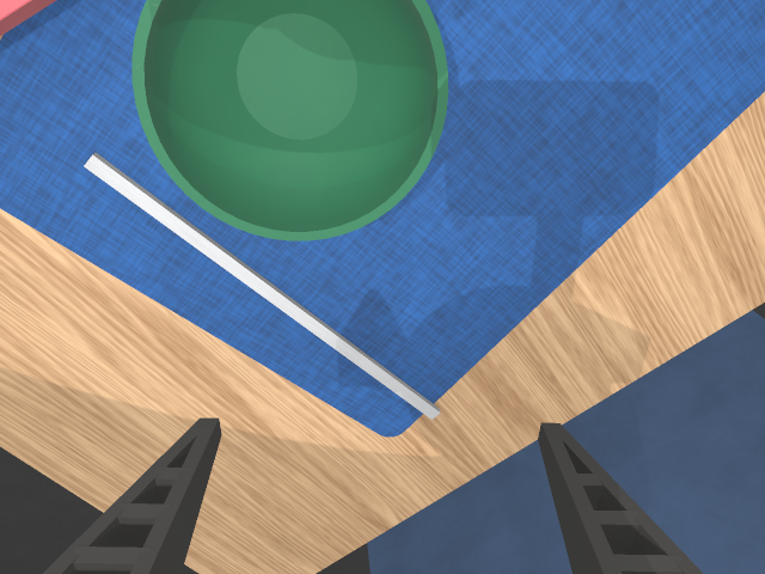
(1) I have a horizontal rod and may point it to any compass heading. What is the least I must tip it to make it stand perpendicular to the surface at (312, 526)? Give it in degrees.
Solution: 90
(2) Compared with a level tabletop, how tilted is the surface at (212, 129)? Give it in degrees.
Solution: 50
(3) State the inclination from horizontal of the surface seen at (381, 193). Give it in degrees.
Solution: 83
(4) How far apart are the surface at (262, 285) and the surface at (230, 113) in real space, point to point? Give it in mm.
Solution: 101
